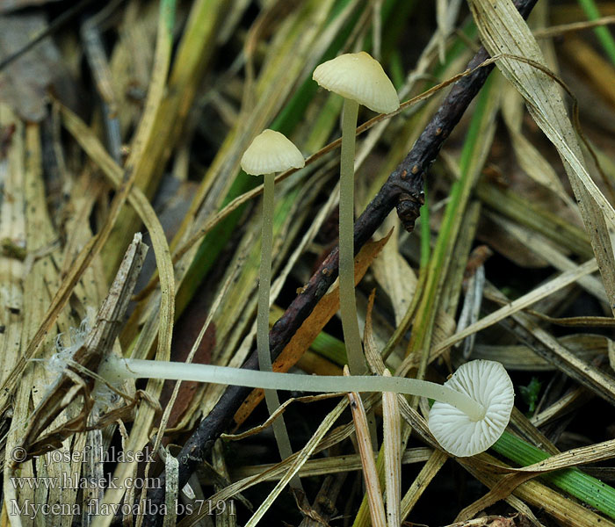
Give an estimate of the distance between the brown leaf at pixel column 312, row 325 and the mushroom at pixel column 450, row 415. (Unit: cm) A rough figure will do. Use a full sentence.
Measured point to point, the brown leaf at pixel column 312, row 325 and the mushroom at pixel column 450, row 415 are 2 centimeters apart.
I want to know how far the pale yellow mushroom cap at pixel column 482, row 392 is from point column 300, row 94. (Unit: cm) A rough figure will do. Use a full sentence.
Going straight from the pale yellow mushroom cap at pixel column 482, row 392 to point column 300, row 94 covers 6 centimeters.
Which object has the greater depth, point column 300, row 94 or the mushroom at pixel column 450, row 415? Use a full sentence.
Of point column 300, row 94 and the mushroom at pixel column 450, row 415, the one with the larger depth is point column 300, row 94.
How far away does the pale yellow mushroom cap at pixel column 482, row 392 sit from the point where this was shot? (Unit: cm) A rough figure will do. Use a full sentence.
Relative to the camera, the pale yellow mushroom cap at pixel column 482, row 392 sits at a depth of 11 centimeters.
